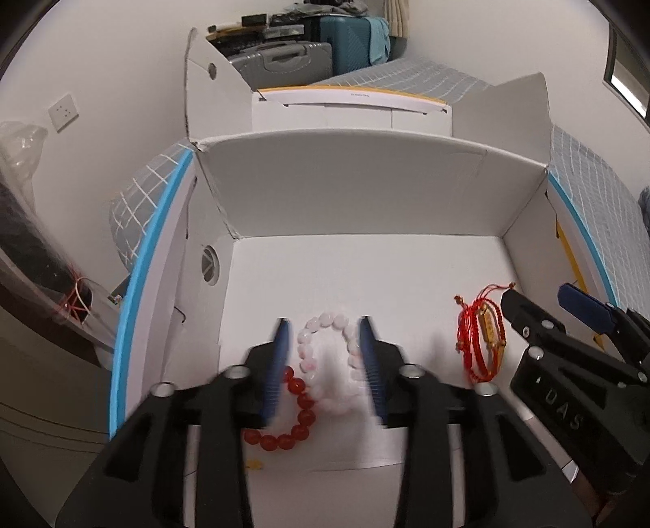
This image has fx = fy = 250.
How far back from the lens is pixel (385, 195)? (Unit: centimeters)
about 21.0 centimeters
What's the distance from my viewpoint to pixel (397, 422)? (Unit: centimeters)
about 6.5 centimeters
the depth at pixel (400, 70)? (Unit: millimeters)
about 716 millimeters
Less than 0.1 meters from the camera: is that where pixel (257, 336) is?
no
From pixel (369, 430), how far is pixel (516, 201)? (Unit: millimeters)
about 267 millimeters
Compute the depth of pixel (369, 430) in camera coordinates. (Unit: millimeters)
about 162 millimeters
